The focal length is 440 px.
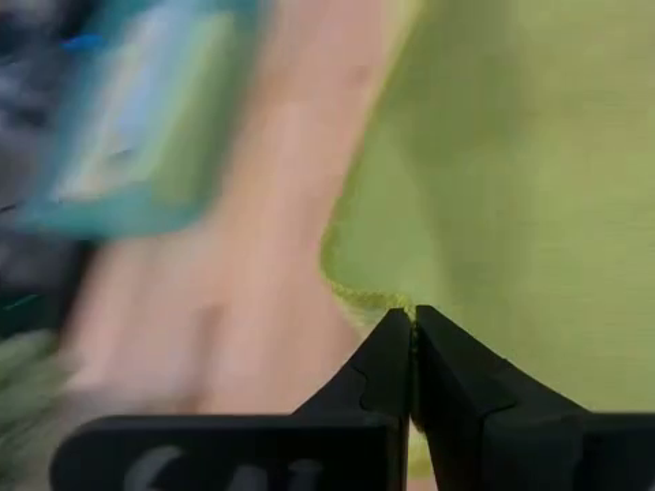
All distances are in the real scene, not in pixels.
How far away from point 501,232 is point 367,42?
6.84 inches

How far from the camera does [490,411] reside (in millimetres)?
57

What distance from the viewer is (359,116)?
10.61 inches

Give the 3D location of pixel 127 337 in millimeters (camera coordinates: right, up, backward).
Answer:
(-156, -72, -361)

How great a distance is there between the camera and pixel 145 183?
1.009ft

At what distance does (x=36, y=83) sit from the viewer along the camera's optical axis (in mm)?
3015

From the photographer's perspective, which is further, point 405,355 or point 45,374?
point 45,374

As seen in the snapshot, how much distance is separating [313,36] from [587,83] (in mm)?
214

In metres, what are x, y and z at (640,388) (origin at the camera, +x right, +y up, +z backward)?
(0.100, -0.046, -0.131)

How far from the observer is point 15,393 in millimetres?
235

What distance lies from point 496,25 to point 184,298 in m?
0.263

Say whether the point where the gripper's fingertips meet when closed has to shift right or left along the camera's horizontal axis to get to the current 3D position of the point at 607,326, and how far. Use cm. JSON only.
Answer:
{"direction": "right", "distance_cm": 7.6}

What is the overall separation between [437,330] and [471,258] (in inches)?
4.05

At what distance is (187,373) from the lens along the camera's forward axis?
29.5 centimetres

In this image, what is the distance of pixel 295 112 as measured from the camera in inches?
12.38

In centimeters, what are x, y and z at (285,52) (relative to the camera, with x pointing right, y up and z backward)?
(-3.2, 15.1, -35.1)

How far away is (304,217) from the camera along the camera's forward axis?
271 millimetres

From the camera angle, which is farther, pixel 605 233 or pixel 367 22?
pixel 367 22

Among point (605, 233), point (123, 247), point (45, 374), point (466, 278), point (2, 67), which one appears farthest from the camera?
point (2, 67)

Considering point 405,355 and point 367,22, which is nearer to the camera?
point 405,355

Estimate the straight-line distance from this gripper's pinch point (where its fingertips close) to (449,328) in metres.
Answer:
0.019

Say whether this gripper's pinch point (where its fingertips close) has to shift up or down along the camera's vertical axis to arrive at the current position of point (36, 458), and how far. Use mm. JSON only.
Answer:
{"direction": "down", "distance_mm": 83}

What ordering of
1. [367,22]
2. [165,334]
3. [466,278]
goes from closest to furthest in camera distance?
1. [466,278]
2. [367,22]
3. [165,334]

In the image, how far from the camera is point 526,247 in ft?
0.558

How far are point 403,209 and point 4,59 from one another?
11.696 ft

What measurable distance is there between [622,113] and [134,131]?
32.4 cm

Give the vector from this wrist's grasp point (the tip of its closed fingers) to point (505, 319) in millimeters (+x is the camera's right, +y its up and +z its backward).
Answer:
(48, -8, -56)
